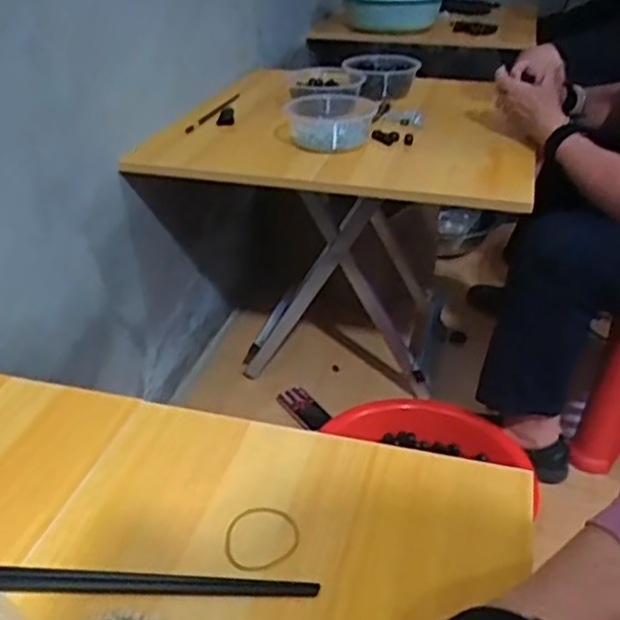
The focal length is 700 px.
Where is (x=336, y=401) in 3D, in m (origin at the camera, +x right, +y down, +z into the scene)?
(0.054, 0.190, 1.451)

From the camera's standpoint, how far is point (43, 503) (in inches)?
18.68

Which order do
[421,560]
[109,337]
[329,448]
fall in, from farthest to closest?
[109,337] > [329,448] > [421,560]

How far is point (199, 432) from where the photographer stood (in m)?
0.517

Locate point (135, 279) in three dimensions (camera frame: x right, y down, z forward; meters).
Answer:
(-0.297, -0.051, 1.181)

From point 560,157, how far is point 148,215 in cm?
66.3

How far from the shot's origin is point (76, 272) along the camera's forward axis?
3.332 ft

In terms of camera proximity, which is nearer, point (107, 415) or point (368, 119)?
point (107, 415)

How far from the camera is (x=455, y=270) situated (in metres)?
1.884

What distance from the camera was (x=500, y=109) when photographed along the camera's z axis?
3.543 ft

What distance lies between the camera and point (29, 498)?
1.571 ft

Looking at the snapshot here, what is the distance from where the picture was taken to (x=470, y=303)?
1.709 metres

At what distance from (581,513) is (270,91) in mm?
914

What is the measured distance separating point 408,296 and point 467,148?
504 millimetres

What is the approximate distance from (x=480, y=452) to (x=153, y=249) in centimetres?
65.4

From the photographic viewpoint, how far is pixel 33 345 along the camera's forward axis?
940 mm

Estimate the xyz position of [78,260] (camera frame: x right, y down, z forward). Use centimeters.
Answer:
(-33.8, -7.2, 101.2)

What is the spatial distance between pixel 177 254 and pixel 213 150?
10.14 inches

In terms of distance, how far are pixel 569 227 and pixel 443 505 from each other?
63.6 cm

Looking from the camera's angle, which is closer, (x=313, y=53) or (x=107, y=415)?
(x=107, y=415)

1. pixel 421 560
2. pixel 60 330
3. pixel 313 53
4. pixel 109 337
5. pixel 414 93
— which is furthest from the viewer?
pixel 313 53

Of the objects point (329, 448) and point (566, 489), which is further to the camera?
point (566, 489)

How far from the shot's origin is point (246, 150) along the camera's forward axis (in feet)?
3.732
